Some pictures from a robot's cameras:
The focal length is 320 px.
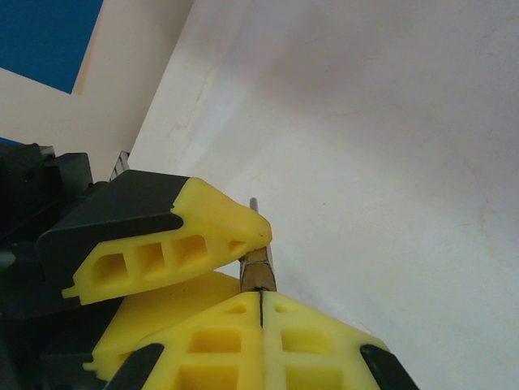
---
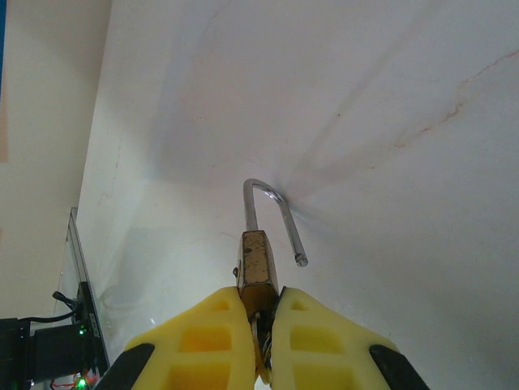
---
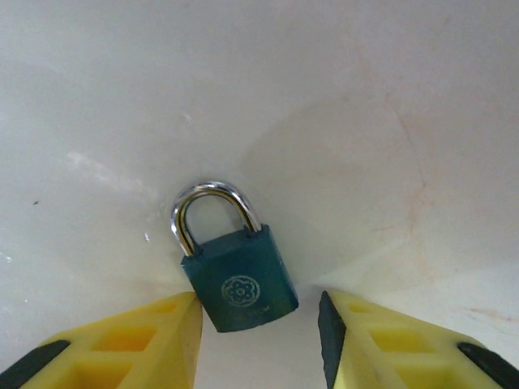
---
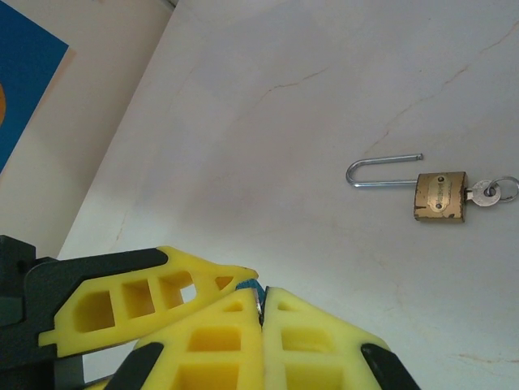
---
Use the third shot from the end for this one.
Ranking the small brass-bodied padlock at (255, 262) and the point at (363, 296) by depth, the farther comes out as the point at (363, 296).
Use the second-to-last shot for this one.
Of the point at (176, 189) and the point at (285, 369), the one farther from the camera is the point at (285, 369).
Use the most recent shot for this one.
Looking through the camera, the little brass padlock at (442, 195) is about 18.5 centimetres away.
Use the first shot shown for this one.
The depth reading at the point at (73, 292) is 9.2 centimetres.
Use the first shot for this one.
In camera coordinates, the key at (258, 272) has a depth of 10.5 centimetres.
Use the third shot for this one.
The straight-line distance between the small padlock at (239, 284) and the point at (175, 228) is 2.3 centimetres.
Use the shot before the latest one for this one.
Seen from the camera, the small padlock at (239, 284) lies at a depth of 8.6 centimetres.
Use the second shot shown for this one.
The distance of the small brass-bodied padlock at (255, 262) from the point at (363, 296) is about 5.1 centimetres.
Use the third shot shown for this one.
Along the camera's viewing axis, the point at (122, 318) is 7.3 centimetres out.
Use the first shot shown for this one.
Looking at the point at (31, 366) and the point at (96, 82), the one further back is the point at (96, 82).
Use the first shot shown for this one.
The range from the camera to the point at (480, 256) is 15.6 centimetres.
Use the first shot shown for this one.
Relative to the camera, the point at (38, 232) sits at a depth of 10.3 centimetres.
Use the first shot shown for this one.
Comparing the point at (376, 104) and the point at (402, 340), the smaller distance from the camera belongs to the point at (402, 340).
